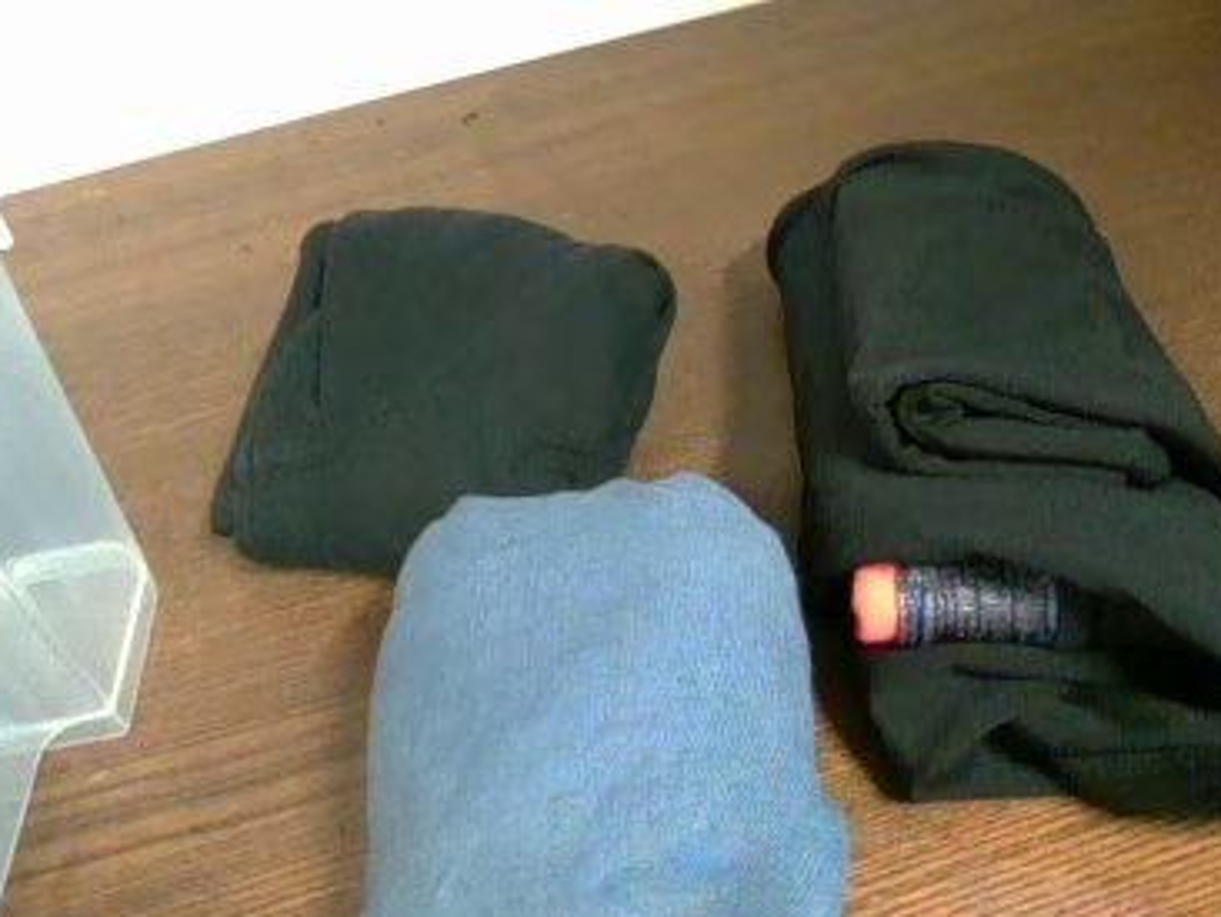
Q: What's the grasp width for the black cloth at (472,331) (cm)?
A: 10.8
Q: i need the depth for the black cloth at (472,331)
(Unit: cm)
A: 30.2
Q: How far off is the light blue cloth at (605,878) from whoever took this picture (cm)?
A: 18.3
